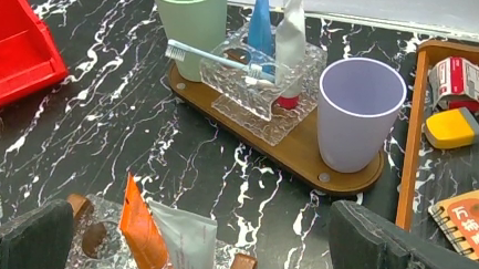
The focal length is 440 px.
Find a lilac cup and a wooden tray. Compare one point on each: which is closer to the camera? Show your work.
Lilac cup: pixel (363, 91), depth ≈ 43.4 cm
Wooden tray: pixel (297, 154), depth ≈ 48.7 cm
Depths: 43.4 < 48.7
Closer: lilac cup
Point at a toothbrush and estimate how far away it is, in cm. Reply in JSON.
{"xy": [176, 50], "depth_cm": 42.4}
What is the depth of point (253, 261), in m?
0.362
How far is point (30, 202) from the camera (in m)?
0.504
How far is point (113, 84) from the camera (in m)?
0.614
